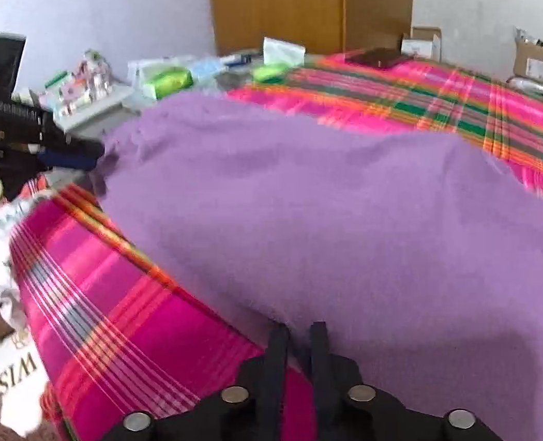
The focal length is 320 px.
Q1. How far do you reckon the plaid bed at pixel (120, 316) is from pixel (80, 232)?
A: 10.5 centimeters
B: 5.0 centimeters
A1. A

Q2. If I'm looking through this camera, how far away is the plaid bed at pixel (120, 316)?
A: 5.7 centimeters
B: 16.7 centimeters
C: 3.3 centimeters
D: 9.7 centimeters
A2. B

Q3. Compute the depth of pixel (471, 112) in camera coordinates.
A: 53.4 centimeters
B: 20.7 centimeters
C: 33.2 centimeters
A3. C

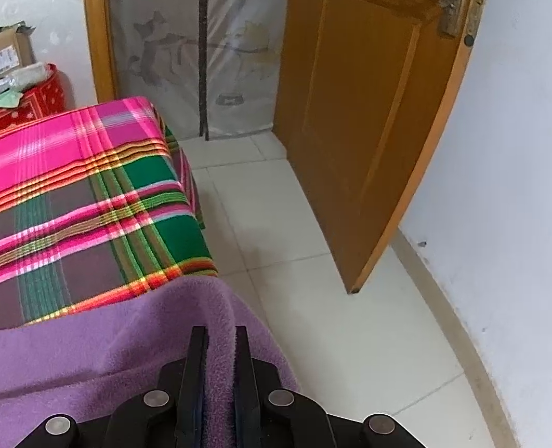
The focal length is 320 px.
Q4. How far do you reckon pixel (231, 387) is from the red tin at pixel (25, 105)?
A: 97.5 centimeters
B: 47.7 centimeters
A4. A

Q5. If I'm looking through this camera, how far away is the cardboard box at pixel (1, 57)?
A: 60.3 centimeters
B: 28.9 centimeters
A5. A

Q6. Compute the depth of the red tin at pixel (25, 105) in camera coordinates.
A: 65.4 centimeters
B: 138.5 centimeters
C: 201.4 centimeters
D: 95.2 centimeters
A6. A

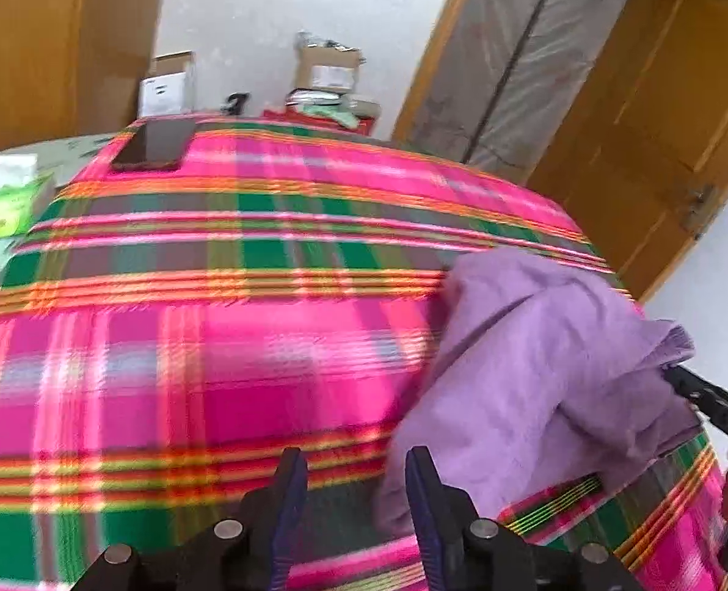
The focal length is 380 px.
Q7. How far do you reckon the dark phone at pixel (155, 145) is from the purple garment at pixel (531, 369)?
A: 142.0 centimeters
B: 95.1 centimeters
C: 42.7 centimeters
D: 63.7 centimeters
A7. C

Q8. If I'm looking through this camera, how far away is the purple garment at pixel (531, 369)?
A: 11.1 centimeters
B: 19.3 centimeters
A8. B

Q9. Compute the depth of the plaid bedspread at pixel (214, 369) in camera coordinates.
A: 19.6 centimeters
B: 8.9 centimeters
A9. A

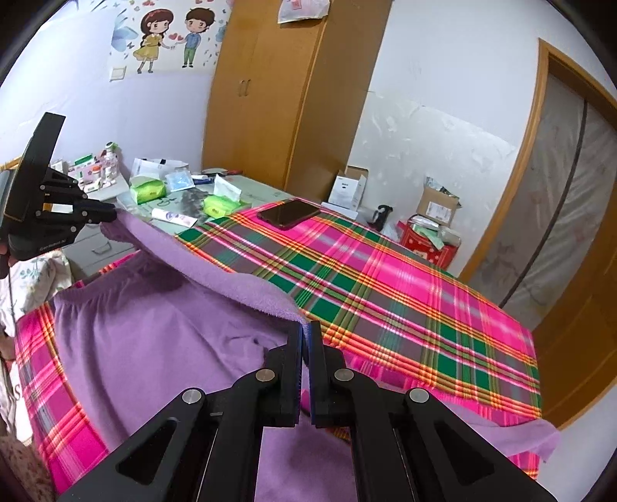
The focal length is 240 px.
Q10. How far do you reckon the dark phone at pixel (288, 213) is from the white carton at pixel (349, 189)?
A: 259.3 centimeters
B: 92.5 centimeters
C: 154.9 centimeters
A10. B

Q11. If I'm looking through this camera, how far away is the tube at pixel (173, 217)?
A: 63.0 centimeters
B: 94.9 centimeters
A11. A

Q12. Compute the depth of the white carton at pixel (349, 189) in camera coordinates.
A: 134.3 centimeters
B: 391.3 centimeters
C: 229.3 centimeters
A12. A

